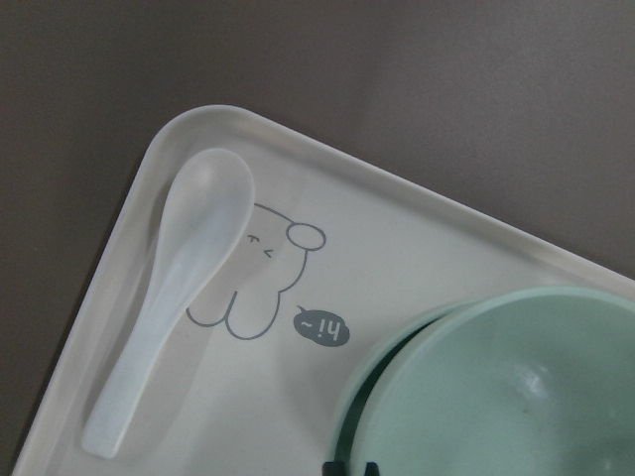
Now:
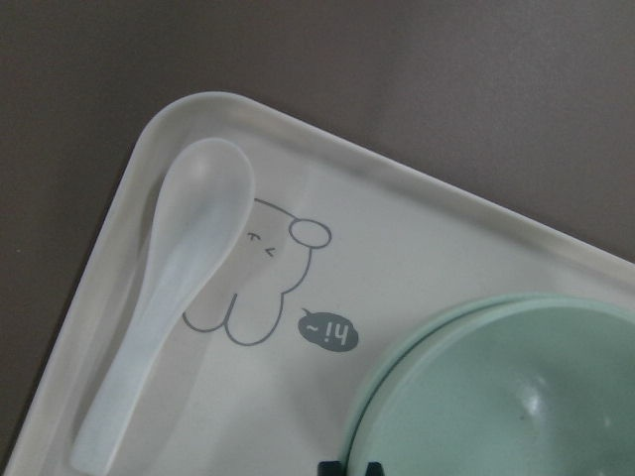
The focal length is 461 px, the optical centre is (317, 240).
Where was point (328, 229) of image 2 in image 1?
[323, 233]
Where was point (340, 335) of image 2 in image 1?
[333, 331]
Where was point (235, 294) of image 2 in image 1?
[235, 291]
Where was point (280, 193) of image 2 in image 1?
[278, 199]
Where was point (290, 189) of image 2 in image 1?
[288, 195]
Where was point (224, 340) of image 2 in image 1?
[225, 334]
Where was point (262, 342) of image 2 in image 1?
[259, 336]
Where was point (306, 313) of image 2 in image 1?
[301, 311]
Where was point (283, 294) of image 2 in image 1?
[280, 292]
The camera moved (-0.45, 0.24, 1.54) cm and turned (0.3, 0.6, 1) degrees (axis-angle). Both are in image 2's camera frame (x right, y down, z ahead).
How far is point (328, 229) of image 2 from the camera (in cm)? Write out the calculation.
Match in image 1: (323, 233)
Lens distortion: small
Corrected for the turn = (323, 233) rotated by (-0.3, -0.6, -1) degrees = (318, 235)
Disparity in x = 318 - 328 = -10 px
Pixels from centre = 318 - 317 = 1 px
Depth = (focal length * move right - pixels from centre * move ahead) / disparity = (461 * (-0.45) - 1 * 1.54) / (-10) = (-207.45 - 1.54) / (-10) = -208.99 / (-10) = 20.9 cm
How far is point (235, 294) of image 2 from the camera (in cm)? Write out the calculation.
Match in image 1: (235, 291)
Lens distortion: small
Corrected for the turn = (235, 291) rotated by (-0.3, -0.6, -1) degrees = (231, 295)
Disparity in x = 231 - 235 = -4 px, too small to triangulate
Estimated depth ~ 20.2 cm
